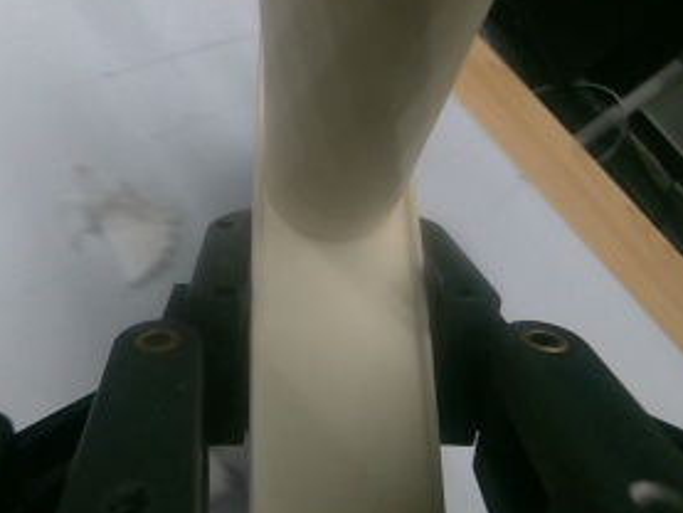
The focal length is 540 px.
If you measured from the camera, would the point at (417,447) or the point at (70,277) be closer? Answer in a sentence.
Out of the point at (417,447) and the point at (70,277), closest to the camera is the point at (417,447).
Is the cream plastic brush handle @ (346,353) nearer than 3 centimetres to the camera or not?
no
Calculate the distance from the point at (151,176) to the cream plastic brush handle @ (346,353). Report lengths in centimeters. A rough figure will do. Answer in a sentence.
The 3D distance between the point at (151,176) and the cream plastic brush handle @ (346,353) comes to 12 centimetres.
Quick one: the point at (151,176) or the point at (252,284), which is farther out from the camera? Answer in a sentence.
Measured from the camera, the farther of the point at (252,284) and the point at (151,176) is the point at (151,176).
I'm wondering how far the point at (35,72) is from the point at (521,358). Report lengths in centimeters. A rough figure will do. Answer in a sentence.
Between the point at (521,358) and the point at (35,72), the distance is 17 centimetres.
